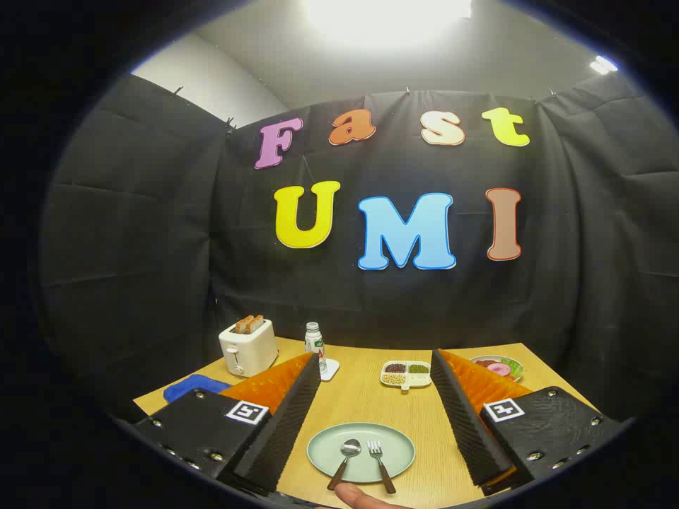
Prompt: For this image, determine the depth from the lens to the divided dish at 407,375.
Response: The divided dish at 407,375 sits 24.1 in from the camera.

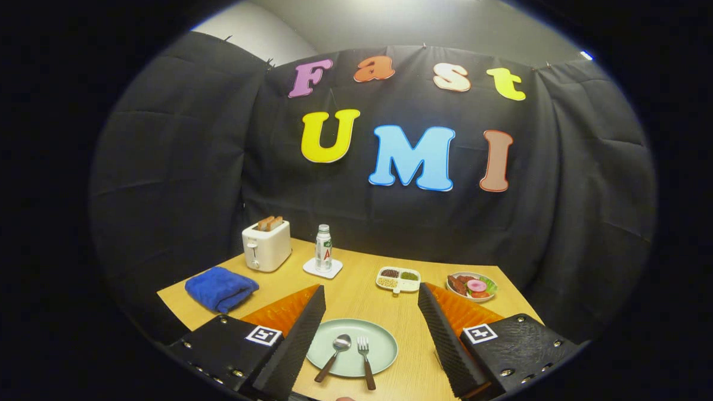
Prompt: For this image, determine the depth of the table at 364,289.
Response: The table at 364,289 sits 23.6 in from the camera.

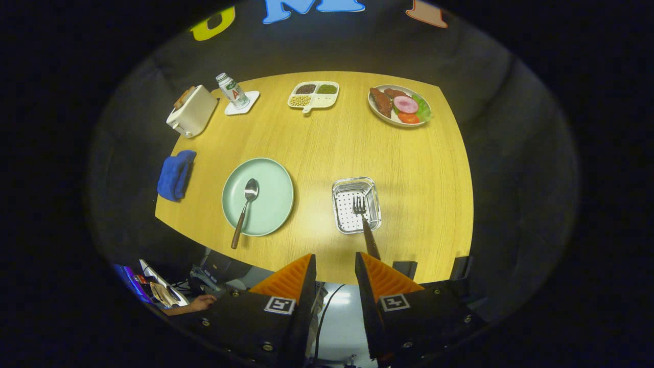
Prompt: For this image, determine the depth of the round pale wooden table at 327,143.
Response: The round pale wooden table at 327,143 sits 16.7 in from the camera.

